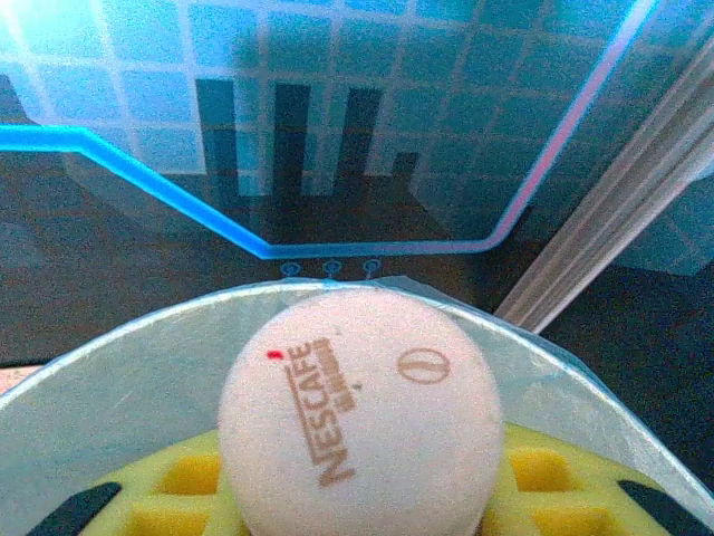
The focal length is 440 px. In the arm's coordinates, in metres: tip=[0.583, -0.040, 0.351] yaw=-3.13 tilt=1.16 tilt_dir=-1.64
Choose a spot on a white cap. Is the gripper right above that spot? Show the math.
White cap: pixel (360, 413)
Spot straight below the gripper: (365, 434)
Gap right in the image ≈ -0.008 m
Gap up in the image ≈ -0.012 m (measured in the arm's xy plane; from this camera angle, the point appears above the landing spot)
Image right, in the arm's axes = (cos(yaw), sin(yaw)) = (cos(-3.13), sin(-3.13)) = (-1.000, -0.012)
Image up, in the arm's axes = (-sin(yaw), cos(yaw)) = (0.012, -1.000)
Move = gap right × image right + gap up × image up = -0.008 × (-1.000, -0.012) + (-0.012) × (0.012, -1.000) = (0.008, 0.012) m
Target = tip + move = (0.583, -0.040) + (0.008, 0.012) = (0.591, -0.028) m
Length of the move = √(0.008² + 0.012²) = 0.014 m
Lined up (within 0.02 m)? 0.014 < 0.02, so yes
